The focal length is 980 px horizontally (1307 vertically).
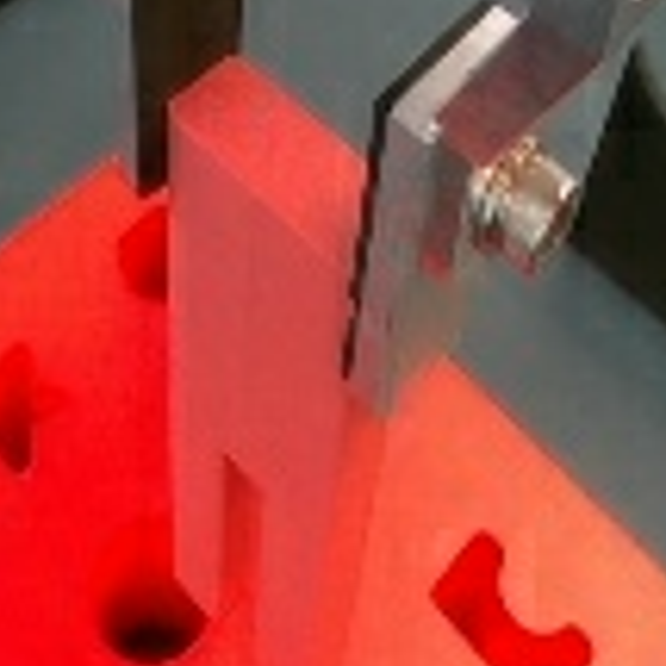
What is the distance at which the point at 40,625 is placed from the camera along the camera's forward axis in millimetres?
252

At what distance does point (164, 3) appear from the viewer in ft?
0.46

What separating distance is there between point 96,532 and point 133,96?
0.485 ft

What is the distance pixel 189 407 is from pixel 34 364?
13.1cm

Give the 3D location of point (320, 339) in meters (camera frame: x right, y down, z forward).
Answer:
(-0.002, 0.001, 0.147)

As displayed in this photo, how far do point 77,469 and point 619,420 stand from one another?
0.21 m

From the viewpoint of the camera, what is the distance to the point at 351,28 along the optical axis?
1.559 ft

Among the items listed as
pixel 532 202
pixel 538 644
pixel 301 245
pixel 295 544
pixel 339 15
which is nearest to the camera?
pixel 532 202

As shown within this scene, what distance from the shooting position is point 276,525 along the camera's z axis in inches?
6.95

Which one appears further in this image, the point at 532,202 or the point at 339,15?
the point at 339,15

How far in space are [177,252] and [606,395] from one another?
0.854 ft

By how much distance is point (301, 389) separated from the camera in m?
0.15

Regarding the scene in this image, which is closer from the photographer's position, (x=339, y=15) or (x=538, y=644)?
(x=538, y=644)

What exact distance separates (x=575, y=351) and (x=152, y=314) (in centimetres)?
17.4

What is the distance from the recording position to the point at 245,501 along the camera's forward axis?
0.20m

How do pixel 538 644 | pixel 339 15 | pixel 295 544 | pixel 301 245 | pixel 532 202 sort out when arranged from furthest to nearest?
1. pixel 339 15
2. pixel 538 644
3. pixel 295 544
4. pixel 301 245
5. pixel 532 202

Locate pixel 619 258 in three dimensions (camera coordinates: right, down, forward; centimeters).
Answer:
(11.4, -2.2, 41.0)

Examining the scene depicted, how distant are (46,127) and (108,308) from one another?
135mm

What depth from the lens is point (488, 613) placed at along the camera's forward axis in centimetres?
28.6

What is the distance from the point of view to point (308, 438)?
15.9cm

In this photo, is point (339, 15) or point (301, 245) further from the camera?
point (339, 15)

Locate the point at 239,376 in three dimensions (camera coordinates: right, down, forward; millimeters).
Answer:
(-16, 6, 165)

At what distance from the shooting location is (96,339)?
301 millimetres
